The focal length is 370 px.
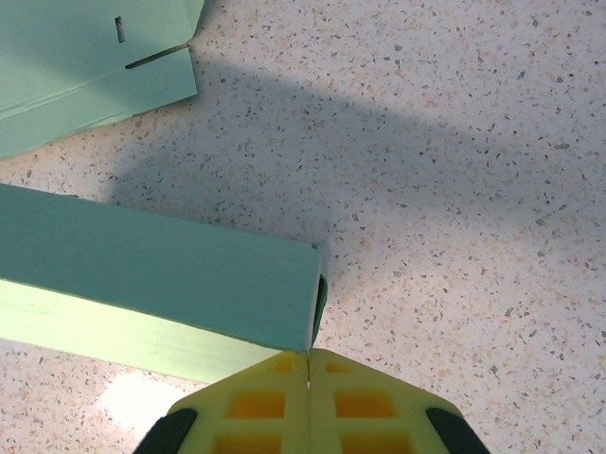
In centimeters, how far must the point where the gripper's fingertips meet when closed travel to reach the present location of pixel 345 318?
12.2

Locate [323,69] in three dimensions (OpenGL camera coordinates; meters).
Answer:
(0.012, 0.099, -0.227)

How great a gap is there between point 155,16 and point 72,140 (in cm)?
10.0

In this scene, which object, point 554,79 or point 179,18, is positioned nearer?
point 554,79

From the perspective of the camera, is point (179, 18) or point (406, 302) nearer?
point (406, 302)

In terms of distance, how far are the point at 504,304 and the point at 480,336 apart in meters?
0.022

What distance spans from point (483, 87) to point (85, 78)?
256 mm

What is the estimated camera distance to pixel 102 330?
9.5 centimetres

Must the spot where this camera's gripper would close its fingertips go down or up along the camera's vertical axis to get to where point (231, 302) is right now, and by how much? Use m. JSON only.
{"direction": "up", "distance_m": 0.018}

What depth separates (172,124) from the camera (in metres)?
0.239

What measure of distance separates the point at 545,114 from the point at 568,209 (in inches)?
2.15

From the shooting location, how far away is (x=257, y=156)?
9.00 inches

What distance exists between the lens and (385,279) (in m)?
0.211

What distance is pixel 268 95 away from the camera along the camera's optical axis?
0.231 metres

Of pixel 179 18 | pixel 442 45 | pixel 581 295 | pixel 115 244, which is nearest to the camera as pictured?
pixel 115 244

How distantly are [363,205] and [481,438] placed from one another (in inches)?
5.56

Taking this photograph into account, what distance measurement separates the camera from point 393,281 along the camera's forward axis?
0.690 feet

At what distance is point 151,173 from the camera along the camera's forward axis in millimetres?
238

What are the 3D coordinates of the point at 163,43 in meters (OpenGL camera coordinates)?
(-0.092, 0.122, -0.240)

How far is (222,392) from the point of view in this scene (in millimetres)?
69

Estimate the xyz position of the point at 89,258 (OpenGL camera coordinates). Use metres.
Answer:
(-0.055, -0.007, -0.094)

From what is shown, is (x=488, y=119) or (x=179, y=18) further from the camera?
(x=179, y=18)

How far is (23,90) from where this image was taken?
255 mm

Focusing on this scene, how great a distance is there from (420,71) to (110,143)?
0.203 m

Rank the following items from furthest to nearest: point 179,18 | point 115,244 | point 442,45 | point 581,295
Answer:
point 179,18, point 442,45, point 581,295, point 115,244

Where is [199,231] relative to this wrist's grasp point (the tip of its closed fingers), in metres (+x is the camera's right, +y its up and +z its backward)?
(-0.031, 0.034, -0.011)

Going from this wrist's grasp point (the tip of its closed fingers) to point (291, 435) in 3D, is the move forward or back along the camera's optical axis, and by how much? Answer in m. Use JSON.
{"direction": "back", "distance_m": 0.037}
